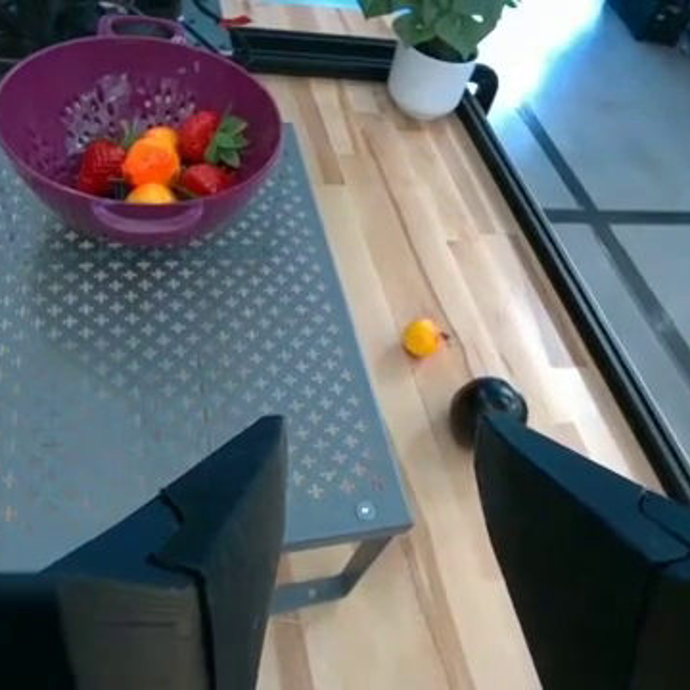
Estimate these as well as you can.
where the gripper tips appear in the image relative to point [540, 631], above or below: above
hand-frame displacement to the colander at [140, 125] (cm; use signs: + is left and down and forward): [+13.3, -4.5, +31.6]
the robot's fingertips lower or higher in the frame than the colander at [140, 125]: lower
